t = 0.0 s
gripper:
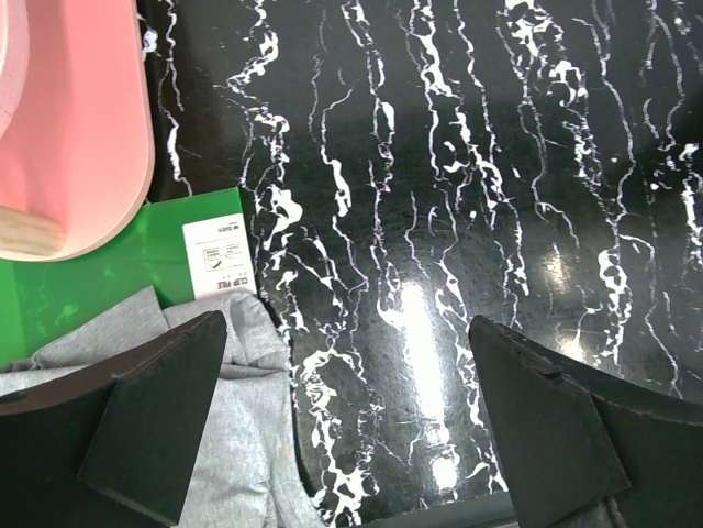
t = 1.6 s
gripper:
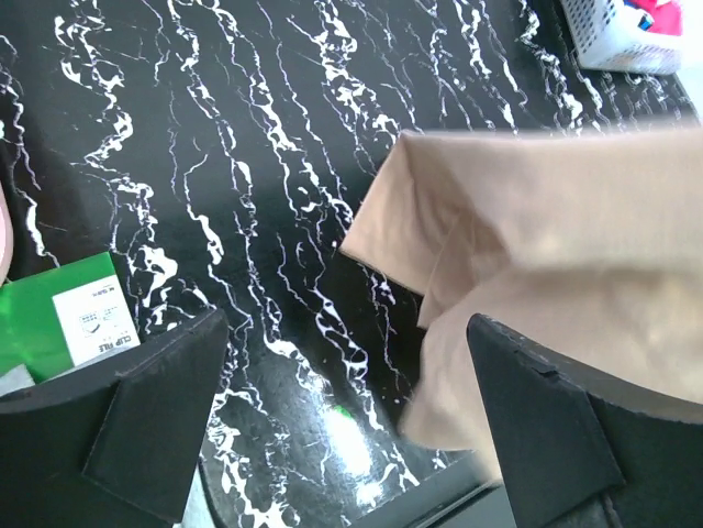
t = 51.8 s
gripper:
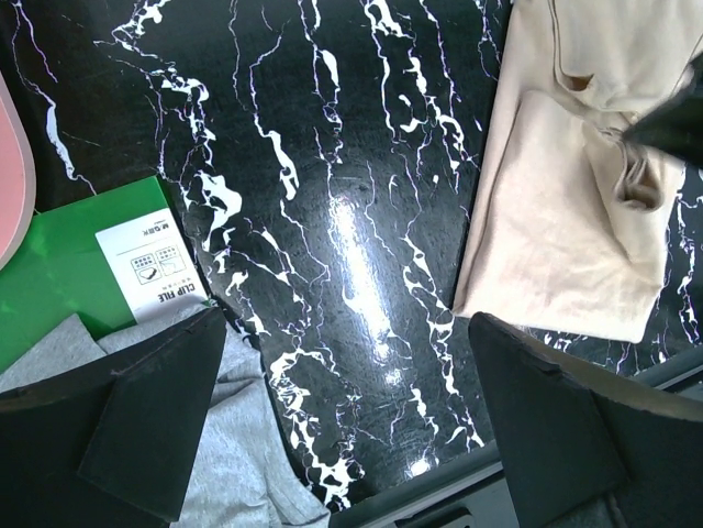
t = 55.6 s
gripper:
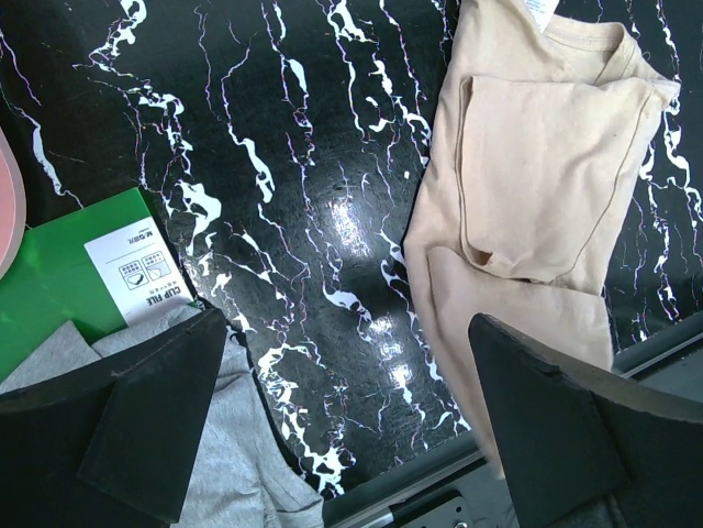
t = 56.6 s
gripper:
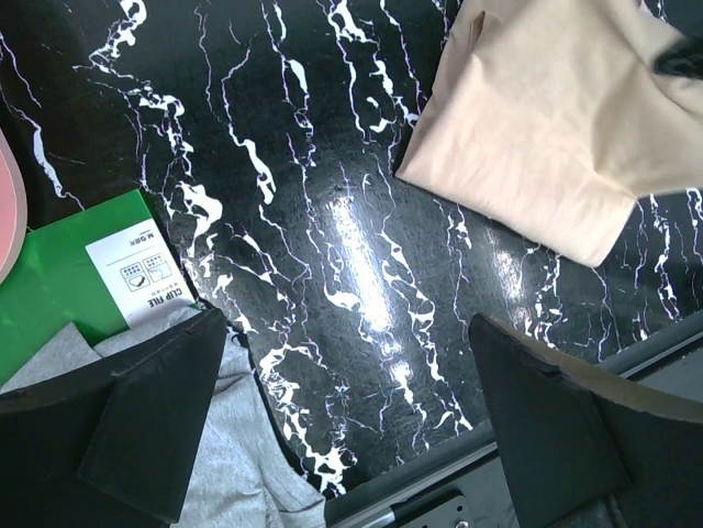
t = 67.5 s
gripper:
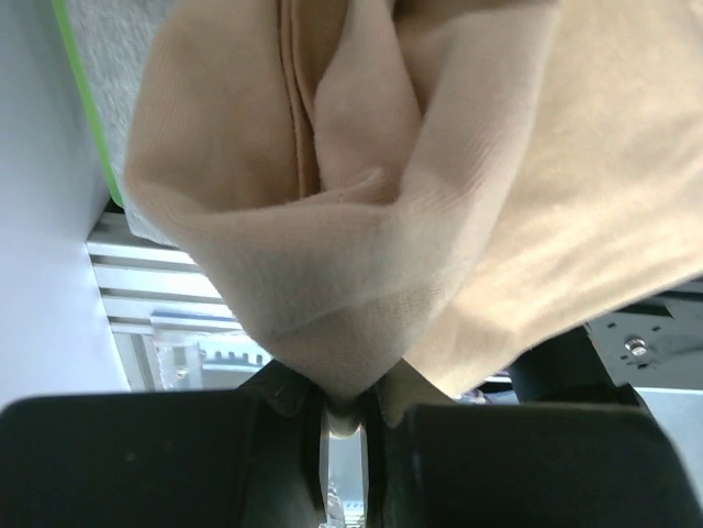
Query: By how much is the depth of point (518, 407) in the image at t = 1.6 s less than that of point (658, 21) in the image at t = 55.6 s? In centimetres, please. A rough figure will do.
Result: 31 centimeters
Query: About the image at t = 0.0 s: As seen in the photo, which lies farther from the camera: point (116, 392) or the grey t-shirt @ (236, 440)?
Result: the grey t-shirt @ (236, 440)
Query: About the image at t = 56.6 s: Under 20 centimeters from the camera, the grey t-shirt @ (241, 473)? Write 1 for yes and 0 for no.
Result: 0
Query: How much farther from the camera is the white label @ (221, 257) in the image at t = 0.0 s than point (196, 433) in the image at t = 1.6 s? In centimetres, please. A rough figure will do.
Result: 25 centimeters
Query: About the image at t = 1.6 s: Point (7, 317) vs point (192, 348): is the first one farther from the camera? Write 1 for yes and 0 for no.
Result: 1
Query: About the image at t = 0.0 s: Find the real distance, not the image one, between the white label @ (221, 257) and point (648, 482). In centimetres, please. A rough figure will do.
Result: 34 centimeters
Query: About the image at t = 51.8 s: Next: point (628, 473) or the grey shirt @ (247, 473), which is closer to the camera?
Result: point (628, 473)
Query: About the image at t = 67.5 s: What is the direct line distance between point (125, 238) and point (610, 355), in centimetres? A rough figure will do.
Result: 38 centimeters
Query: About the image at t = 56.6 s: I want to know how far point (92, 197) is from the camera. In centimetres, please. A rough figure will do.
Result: 32 centimeters
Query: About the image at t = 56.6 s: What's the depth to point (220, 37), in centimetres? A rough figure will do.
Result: 32 centimeters
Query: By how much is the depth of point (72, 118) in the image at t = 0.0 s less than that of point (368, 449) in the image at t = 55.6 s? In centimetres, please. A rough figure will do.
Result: 6 centimeters
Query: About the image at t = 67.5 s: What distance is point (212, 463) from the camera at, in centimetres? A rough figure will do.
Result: 3 centimeters
